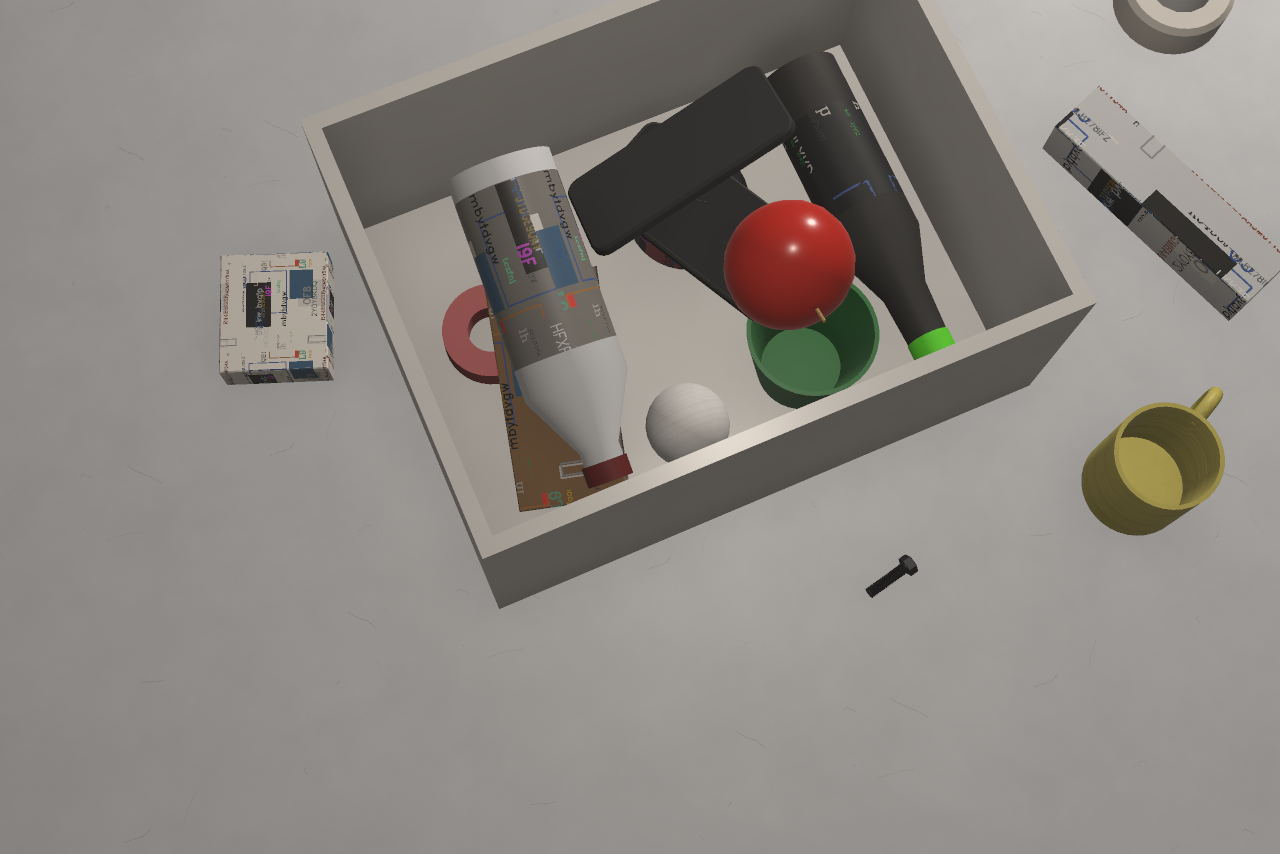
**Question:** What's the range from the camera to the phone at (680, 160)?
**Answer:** 43.3 inches

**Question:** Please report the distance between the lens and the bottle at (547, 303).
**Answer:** 41.0 inches

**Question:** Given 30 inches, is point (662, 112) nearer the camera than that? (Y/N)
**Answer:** N

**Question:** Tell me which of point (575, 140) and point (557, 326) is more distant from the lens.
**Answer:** point (575, 140)

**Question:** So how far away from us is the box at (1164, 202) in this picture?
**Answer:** 47.3 inches

